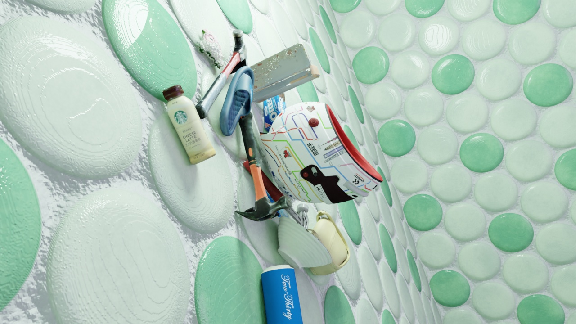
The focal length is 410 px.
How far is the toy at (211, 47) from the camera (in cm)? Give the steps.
Edges: (200, 36), (226, 62)
True size ≈ 9.8 cm
Size in pixels = sqrt((226 - 200)^2 + (62 - 36)^2) = 37 px
Distance from the camera = focal length * true size / size in pixels = 410 * 9.8 / 37 = 108.6 cm
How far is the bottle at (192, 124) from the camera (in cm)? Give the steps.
Edges: (171, 86), (205, 160)
True size ≈ 16.8 cm
Size in pixels = sqrt((205 - 171)^2 + (160 - 86)^2) = 81 px
Distance from the camera = focal length * true size / size in pixels = 410 * 16.8 / 81 = 85.0 cm
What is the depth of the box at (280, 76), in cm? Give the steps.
Edges: (252, 100), (318, 71)
True size ≈ 21.2 cm
Size in pixels = sqrt((318 - 252)^2 + (100 - 71)^2) = 72 px
Distance from the camera = focal length * true size / size in pixels = 410 * 21.2 / 72 = 120.7 cm
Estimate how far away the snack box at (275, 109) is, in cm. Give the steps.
Edges: (282, 93), (265, 132)
True size ≈ 13.6 cm
Size in pixels = sqrt((282 - 265)^2 + (132 - 93)^2) = 43 px
Distance from the camera = focal length * true size / size in pixels = 410 * 13.6 / 43 = 129.7 cm
